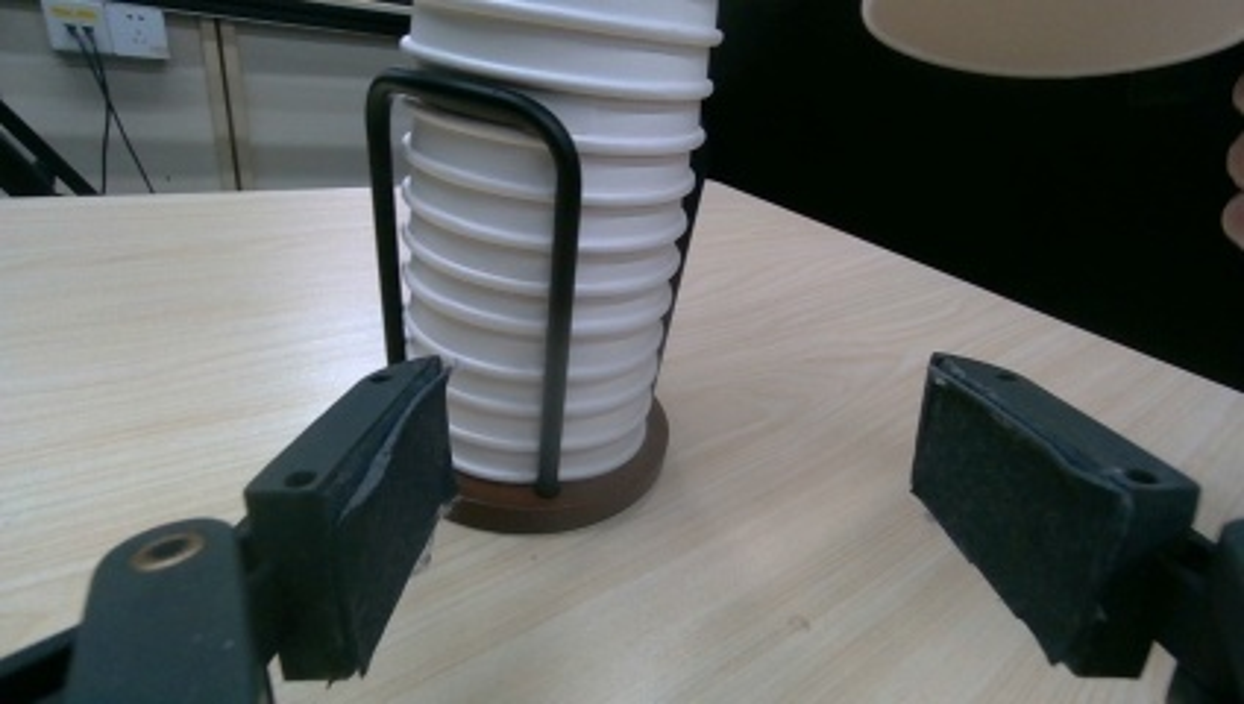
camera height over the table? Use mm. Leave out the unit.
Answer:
149
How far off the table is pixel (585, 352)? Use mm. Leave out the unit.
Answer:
60
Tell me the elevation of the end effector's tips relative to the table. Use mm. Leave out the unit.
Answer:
91
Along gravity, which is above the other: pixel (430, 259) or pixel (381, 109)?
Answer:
pixel (381, 109)
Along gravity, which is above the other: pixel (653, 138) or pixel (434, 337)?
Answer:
pixel (653, 138)
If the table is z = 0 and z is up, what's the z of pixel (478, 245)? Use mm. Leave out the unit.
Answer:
89
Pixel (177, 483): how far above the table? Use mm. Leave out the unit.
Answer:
0
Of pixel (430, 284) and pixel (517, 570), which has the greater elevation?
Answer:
pixel (430, 284)
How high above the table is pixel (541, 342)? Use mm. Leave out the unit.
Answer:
64
